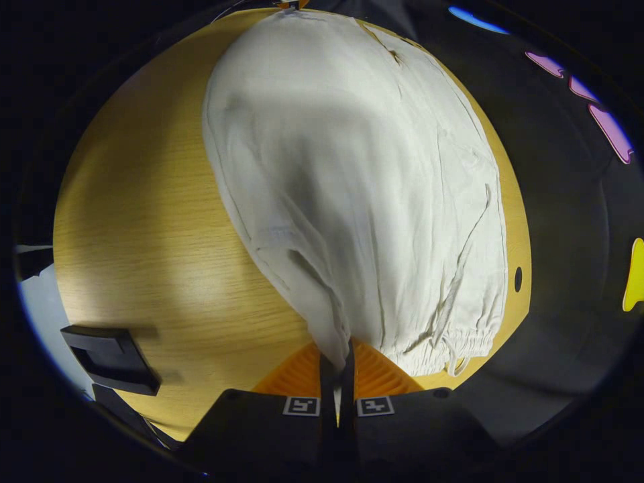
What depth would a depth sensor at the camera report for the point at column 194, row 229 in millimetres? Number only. 116
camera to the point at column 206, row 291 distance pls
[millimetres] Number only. 118
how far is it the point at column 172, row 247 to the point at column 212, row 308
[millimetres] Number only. 50
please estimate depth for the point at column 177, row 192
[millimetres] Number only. 111
